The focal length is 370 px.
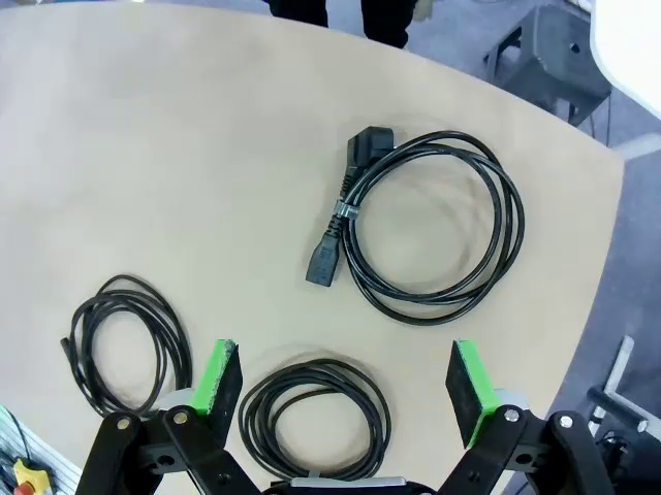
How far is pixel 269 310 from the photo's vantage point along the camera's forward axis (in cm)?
33.6

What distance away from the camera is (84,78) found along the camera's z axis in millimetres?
349

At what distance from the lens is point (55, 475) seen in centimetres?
52.8

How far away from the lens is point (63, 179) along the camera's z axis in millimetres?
352

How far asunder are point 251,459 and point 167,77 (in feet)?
1.344

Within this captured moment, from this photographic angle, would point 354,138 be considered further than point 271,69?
No

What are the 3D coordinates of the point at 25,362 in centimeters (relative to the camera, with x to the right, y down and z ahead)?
(-40.9, 14.2, 36.3)

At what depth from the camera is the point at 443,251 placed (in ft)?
1.062

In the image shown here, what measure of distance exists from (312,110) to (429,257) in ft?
0.563

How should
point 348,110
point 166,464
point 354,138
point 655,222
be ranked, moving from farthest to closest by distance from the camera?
point 655,222 > point 348,110 > point 354,138 > point 166,464

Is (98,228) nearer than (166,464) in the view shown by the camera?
No

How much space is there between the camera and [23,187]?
1.176 ft

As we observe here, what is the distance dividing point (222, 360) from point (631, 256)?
5.077ft

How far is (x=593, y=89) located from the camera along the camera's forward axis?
74.6 centimetres

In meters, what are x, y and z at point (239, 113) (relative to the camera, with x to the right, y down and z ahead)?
(-0.089, -0.137, 0.335)

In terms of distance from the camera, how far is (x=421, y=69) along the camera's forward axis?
12.64 inches

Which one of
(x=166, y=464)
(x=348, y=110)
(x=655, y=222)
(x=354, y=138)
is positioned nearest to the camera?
(x=166, y=464)

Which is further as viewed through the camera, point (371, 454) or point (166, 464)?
point (371, 454)

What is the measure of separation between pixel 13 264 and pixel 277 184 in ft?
1.231

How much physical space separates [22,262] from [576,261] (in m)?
0.639

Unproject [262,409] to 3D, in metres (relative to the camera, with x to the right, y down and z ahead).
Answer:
(-0.065, 0.145, 0.329)

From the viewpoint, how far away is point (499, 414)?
3.70 inches

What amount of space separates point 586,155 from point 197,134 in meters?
0.393
